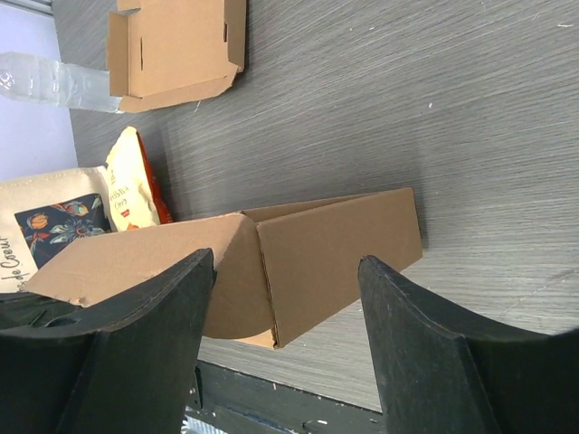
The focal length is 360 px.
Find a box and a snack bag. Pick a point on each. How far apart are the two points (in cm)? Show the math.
Box: pixel (288, 258), depth ≈ 17.6 cm
Snack bag: pixel (137, 205), depth ≈ 51.0 cm
Offset across the image ≈ 22.2 cm
Depth offset = 51.0 − 17.6 = 33.4 cm
Distance = √(offset across the image² + depth offset²) = √(22.2² + 33.4²) = 40.1 cm
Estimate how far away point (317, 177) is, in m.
0.372
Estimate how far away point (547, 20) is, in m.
0.239
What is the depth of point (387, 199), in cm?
26.4
